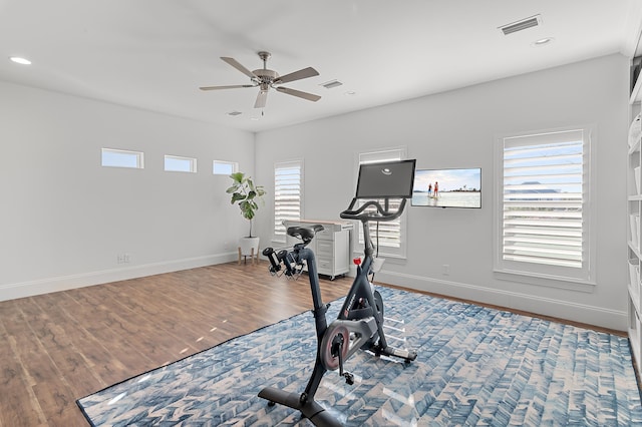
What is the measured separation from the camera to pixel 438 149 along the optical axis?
449 cm

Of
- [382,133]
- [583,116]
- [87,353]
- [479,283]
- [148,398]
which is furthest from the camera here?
[382,133]

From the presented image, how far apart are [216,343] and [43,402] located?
120 centimetres

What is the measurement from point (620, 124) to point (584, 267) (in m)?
1.46

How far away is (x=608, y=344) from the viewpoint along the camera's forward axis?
9.51 ft

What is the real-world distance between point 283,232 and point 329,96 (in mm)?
2981

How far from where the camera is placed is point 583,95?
3.43 meters

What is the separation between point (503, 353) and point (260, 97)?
337 cm

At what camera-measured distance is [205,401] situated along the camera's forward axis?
211 cm

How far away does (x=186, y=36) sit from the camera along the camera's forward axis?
9.84 feet

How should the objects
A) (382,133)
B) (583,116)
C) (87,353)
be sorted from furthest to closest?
(382,133), (583,116), (87,353)

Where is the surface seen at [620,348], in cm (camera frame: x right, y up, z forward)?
(257, -116, 282)

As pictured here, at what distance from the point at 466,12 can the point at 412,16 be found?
0.42m

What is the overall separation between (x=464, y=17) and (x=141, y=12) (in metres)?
2.60

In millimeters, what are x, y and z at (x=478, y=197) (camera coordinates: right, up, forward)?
(1962, 193, 4078)

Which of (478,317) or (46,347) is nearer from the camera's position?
(46,347)

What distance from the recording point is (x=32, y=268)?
4445 mm

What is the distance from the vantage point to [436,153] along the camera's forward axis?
14.8ft

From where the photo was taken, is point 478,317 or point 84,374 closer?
point 84,374

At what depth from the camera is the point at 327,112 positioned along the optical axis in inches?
220

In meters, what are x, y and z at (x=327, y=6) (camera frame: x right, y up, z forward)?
(0.05, 1.60, 2.54)

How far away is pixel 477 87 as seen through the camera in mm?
4133

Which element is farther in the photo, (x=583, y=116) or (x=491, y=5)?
(x=583, y=116)
